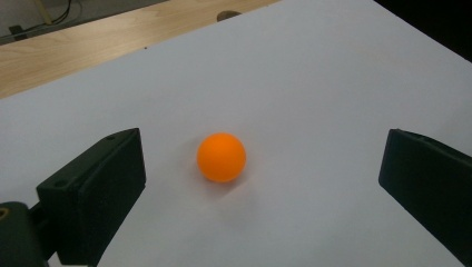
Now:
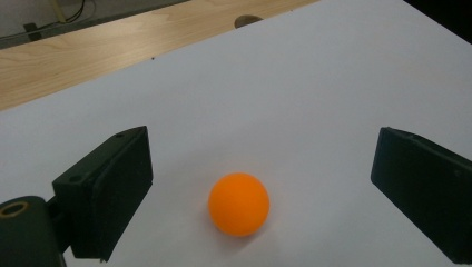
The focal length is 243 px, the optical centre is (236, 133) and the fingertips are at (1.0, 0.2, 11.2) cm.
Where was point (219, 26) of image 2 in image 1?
[203, 20]
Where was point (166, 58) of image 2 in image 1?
[157, 48]
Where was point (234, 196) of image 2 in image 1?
[217, 149]
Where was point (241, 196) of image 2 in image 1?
[223, 148]
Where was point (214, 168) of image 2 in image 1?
[201, 135]
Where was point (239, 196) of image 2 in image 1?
[221, 149]
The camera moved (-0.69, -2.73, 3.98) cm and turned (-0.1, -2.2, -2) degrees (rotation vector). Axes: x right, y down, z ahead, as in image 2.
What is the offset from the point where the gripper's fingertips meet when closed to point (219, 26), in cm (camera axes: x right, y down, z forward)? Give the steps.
Same point in image 1: (203, 20)
Lens distortion: small
Corrected for the turn = (203, 20) rotated by (0.1, 2.2, 2) degrees = (216, 19)
Shift in y = 19 − 26 = -7 px, too small to triangulate
Depth ≈ 32.4 cm
Right of the camera ≈ -2.2 cm
Down from the camera ≈ -14.5 cm
Offset = (right, down, depth) − fingertips = (-2.2, -14.5, 32.4) − (1.0, 0.2, 11.2) = (-3.2, -14.7, 21.2) cm
Would the fingertips close on that exact spot? no
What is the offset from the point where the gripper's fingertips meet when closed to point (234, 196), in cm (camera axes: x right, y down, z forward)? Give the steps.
Same point in image 1: (217, 149)
Lens distortion: small
Corrected for the turn = (217, 149) rotated by (0.1, 2.2, 2) degrees = (226, 148)
Shift in y = 148 − 196 = -48 px
Pixels from centre = 148 − 133 = 15 px
Depth = (focal length × move down − pixels from centre × move ahead) / shift = (243 × (-2.73) − 15 × 3.98) / (-48) = (-663.39 − 59.7) / (-48) = -723.09 / (-48) = 15.1 cm
Right of the camera = (x − centre x) × depth / focal length = (234 − 236) × 15.1 / 243 = -0.1 cm
Down from the camera = (y − centre y) × depth / focal length = (196 − 133) × 15.1 / 243 = 3.9 cm
Offset = (right, down, depth) − fingertips = (-0.1, 3.9, 15.1) − (1.0, 0.2, 11.2) = (-1.1, 3.7, 3.9) cm
Would the fingertips close on that exact spot? no
